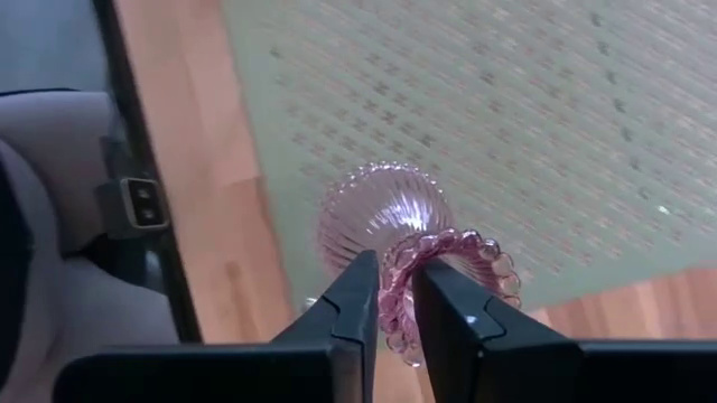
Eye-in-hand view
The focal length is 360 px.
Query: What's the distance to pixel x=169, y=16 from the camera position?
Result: 33.8 centimetres
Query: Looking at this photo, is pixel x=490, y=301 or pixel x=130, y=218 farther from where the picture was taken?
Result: pixel x=130, y=218
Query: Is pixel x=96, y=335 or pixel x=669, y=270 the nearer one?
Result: pixel x=669, y=270
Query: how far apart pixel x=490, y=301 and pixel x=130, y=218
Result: 26.0 centimetres
